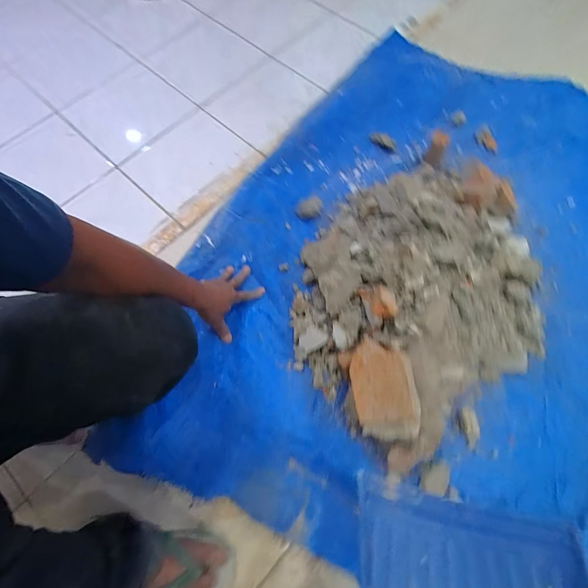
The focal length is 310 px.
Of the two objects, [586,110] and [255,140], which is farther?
[255,140]

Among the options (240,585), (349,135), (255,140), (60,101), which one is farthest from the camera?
(255,140)

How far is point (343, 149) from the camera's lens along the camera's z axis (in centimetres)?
84.0

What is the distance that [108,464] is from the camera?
1.840 feet

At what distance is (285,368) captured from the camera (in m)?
0.658

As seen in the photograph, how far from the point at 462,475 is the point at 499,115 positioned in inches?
37.04

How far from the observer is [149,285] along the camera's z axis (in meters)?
0.457

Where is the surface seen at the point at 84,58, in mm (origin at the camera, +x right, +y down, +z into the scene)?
(-742, -834, 1112)

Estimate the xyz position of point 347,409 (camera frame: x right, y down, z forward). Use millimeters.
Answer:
(101, 218, 593)

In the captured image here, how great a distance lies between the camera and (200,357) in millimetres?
658

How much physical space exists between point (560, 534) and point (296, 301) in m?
0.527

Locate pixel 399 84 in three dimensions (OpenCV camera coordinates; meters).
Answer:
(0.293, -0.582, 0.873)

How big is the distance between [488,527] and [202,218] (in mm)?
783

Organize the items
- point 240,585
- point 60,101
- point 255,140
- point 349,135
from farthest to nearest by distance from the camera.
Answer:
point 255,140
point 60,101
point 349,135
point 240,585

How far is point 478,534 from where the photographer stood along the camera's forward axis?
410 mm

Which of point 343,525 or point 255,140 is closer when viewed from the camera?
point 343,525

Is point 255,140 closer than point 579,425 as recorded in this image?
No

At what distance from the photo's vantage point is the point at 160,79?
1.026 m

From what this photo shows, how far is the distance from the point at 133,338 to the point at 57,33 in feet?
4.436

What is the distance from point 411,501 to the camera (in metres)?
0.435

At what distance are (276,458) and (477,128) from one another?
0.983m

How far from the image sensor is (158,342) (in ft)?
1.325

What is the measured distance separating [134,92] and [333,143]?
76.0cm
